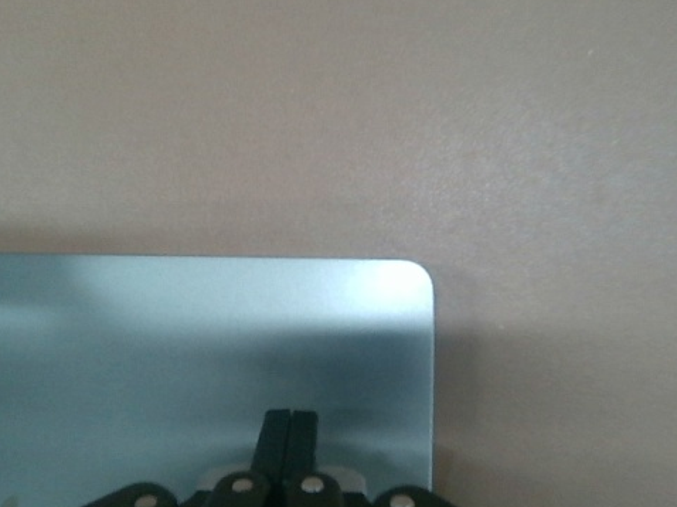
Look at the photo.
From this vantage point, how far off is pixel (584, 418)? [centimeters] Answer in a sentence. Pixel (584, 418) lies at roughly 17.4 centimeters from the camera.
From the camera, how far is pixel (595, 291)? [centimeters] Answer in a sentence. The range from the camera to pixel (595, 291) is 17.6 centimeters.
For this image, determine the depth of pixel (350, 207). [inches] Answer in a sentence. Relative to the camera, pixel (350, 207) sits at a depth of 7.5 inches.
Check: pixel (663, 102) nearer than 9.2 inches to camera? Yes
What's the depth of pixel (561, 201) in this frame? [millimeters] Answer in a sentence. Pixel (561, 201) is at a depth of 179 millimeters.
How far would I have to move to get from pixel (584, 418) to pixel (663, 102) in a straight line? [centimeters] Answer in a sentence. The actual distance between pixel (584, 418) and pixel (663, 102) is close to 10.4 centimeters.
